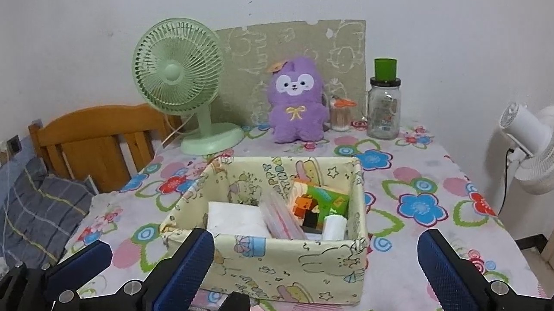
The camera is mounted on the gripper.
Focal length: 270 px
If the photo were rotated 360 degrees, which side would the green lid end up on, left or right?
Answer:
right
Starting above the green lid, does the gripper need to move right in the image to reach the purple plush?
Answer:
no
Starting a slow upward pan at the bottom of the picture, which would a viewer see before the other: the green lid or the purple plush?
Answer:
the purple plush
